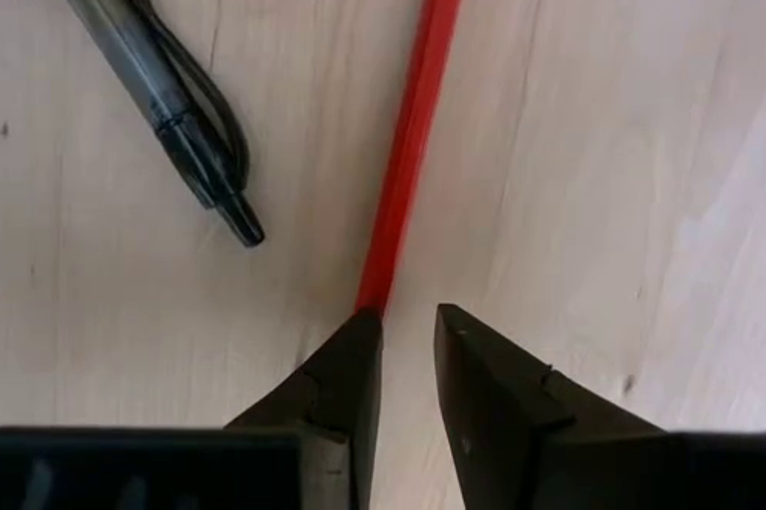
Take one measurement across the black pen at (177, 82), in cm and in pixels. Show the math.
Actual span ≈ 1.2 cm
Edge pixels: (138, 108), (201, 67)
Span in the image = √((201 - 138)² + (108 - 67)²) = 75 px
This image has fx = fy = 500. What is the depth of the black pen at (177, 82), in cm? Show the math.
Depth = focal length × actual span / span in the image = 500 × 1.2 / 75 = 8.0 cm
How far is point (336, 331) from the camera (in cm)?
8.9
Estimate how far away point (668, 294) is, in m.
0.11
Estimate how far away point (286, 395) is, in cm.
6.5
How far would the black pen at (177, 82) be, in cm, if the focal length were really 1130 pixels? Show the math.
Depth = focal length × actual span / span in the image = 1130 × 1.2 / 75 = 18.1 cm
